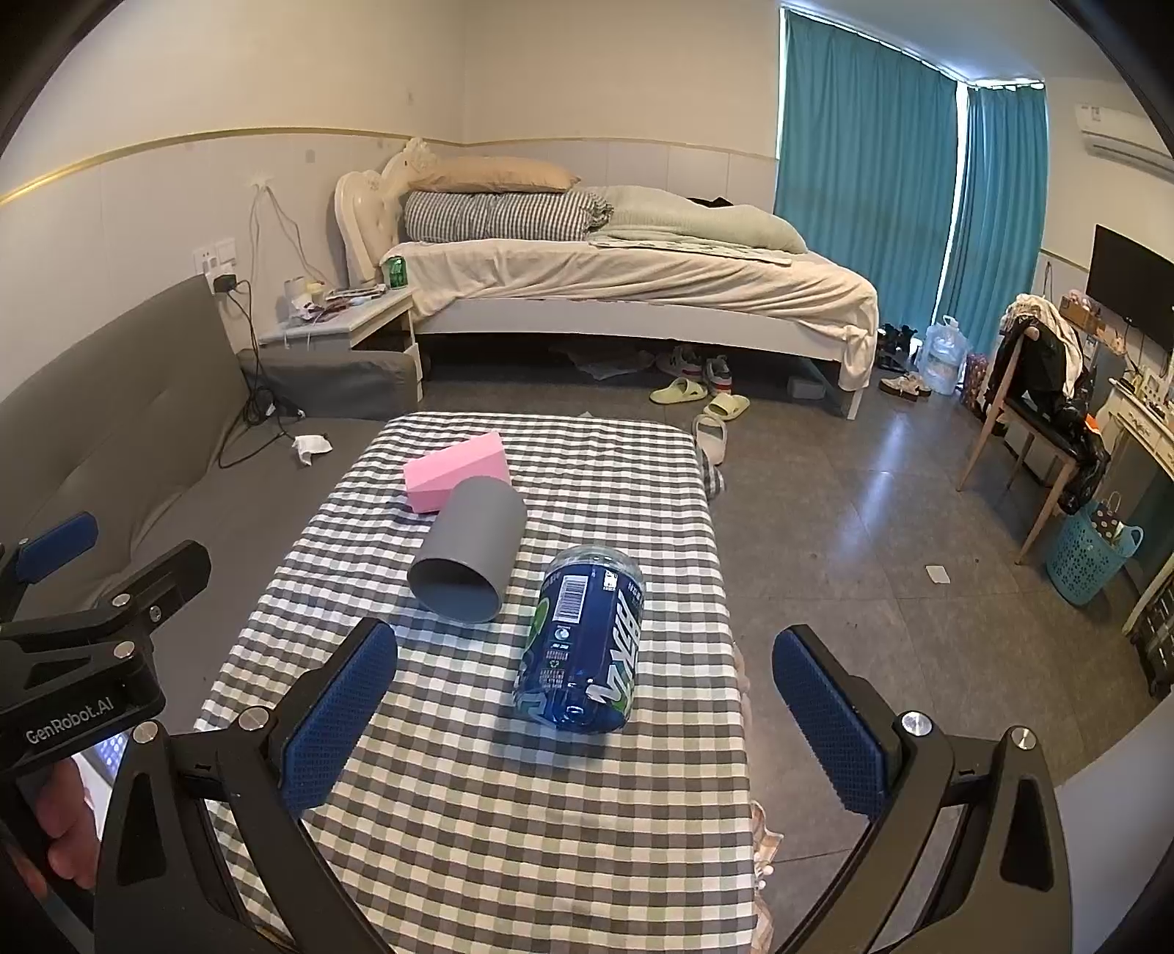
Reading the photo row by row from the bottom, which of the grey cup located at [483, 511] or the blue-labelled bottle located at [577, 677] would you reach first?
the blue-labelled bottle

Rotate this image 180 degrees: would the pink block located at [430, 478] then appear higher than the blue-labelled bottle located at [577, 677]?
no

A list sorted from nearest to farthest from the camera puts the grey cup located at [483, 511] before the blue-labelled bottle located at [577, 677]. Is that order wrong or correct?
wrong

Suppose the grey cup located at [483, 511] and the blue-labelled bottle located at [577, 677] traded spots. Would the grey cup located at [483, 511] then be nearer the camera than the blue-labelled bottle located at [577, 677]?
yes

